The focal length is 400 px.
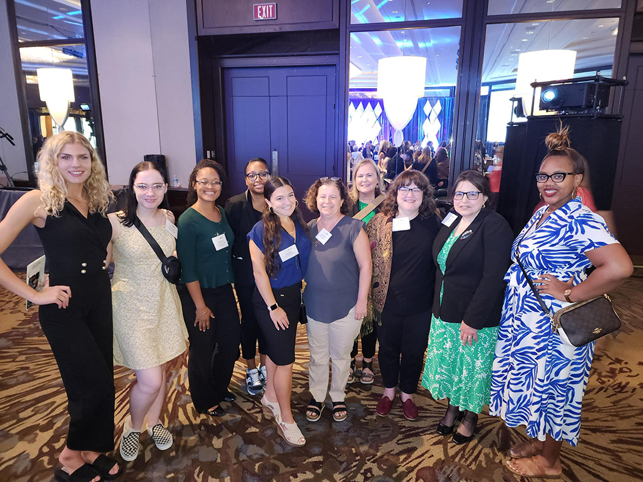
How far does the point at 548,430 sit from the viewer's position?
205 cm

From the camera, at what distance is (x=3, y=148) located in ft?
22.6

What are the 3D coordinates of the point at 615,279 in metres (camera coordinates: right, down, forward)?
(1.25, 0.17, 1.70)

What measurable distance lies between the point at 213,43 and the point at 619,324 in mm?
5241

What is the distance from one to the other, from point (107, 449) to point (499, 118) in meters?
4.48

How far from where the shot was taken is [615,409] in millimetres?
2680

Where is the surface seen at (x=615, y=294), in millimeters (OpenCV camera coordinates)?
(3384, 612, 4609)

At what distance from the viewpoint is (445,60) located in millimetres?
4414

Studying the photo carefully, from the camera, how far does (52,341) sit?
1830 mm

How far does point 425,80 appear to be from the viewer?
174 inches

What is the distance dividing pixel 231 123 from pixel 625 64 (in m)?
4.61

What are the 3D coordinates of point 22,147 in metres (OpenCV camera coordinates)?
(-5.05, -1.58, 6.77)

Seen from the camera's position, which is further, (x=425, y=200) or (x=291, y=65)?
(x=291, y=65)

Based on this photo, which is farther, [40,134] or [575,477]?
[40,134]

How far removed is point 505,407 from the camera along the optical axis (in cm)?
213

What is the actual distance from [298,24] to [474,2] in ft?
6.33

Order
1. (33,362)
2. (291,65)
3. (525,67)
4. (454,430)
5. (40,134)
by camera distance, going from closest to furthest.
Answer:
(454,430) → (33,362) → (525,67) → (291,65) → (40,134)

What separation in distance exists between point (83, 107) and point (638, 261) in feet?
27.4

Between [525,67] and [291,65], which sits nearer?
[525,67]

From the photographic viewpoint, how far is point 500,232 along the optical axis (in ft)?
6.77

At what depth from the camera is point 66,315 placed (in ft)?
5.98

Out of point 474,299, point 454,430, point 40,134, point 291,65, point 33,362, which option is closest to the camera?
point 474,299

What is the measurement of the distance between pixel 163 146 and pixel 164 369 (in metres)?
4.46
